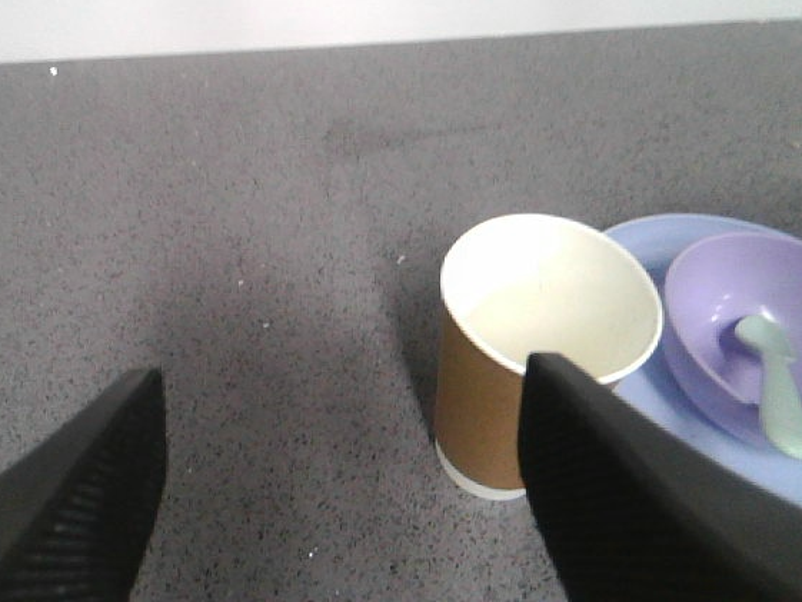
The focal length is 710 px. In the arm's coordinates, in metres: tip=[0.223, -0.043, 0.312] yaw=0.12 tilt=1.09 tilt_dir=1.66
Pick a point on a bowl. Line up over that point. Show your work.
Bowl: at (732, 276)
Going straight down, the gripper lands: below the image
Offset right in the image ≈ 0.247 m
Offset up in the image ≈ 0.193 m
Image right, in the arm's axes = (cos(yaw), sin(yaw)) = (cos(0.12), sin(0.12)) = (0.993, 0.120)
Image up, in the arm's axes = (-sin(yaw), cos(yaw)) = (-0.120, 0.993)
Move = offset right * image right + offset up * image up = 0.247 * (0.993, 0.120) + 0.193 * (-0.120, 0.993) = (0.222, 0.221) m
New position = tip + move = (0.223, -0.043) + (0.222, 0.221) = (0.445, 0.178) m
Distance to move = sqrt(0.222^2 + 0.221^2) = 0.313 m
Lined up before the move (within 0.02 m)? 0.313 >= 0.02, so no
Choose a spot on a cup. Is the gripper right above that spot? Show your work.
Cup: at (532, 280)
Going straight down, the gripper lands: below the image
Offset right in the image ≈ 0.105 m
Offset up in the image ≈ 0.145 m
Image right, in the arm's axes = (cos(yaw), sin(yaw)) = (cos(0.12), sin(0.12)) = (0.993, 0.120)
Image up, in the arm's axes = (-sin(yaw), cos(yaw)) = (-0.120, 0.993)
Move = offset right * image right + offset up * image up = 0.105 * (0.993, 0.120) + 0.145 * (-0.120, 0.993) = (0.087, 0.157) m
New position = tip + move = (0.223, -0.043) + (0.087, 0.157) = (0.310, 0.114) m
Distance to move = sqrt(0.087^2 + 0.157^2) = 0.179 m
Lined up (within 0.02 m)? 0.179 >= 0.02, so no
